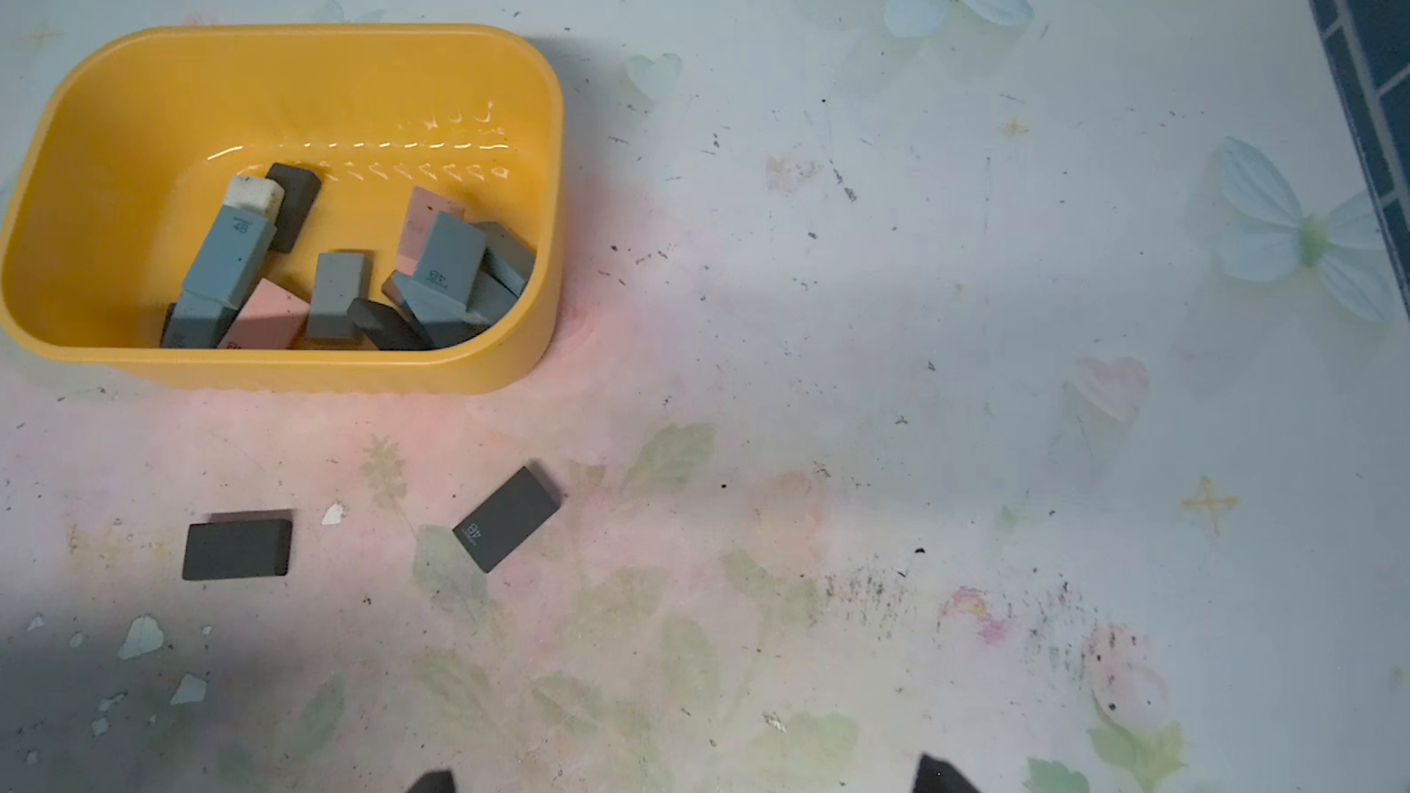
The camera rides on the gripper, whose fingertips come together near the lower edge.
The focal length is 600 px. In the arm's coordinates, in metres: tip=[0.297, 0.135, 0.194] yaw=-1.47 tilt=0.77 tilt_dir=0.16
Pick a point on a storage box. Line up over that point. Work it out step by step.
Storage box: at (112, 125)
Where the gripper would land: (693, 697)
Error right in the image: about -0.291 m
Error up in the image: about 0.252 m
Image right, in the arm's axes = (cos(yaw), sin(yaw)) = (cos(-1.47), sin(-1.47)) = (0.101, -0.995)
Image up, in the arm's axes = (-sin(yaw), cos(yaw)) = (0.995, 0.101)
Move = error right * image right + error up * image up = -0.291 * (0.101, -0.995) + 0.252 * (0.995, 0.101) = (0.221, 0.315) m
Target = tip + move = (0.297, 0.135) + (0.221, 0.315) = (0.518, 0.450) m
Distance to move = sqrt(0.221^2 + 0.315^2) = 0.385 m
Lined up to begin with (within 0.02 m)? 0.385 >= 0.02, so no
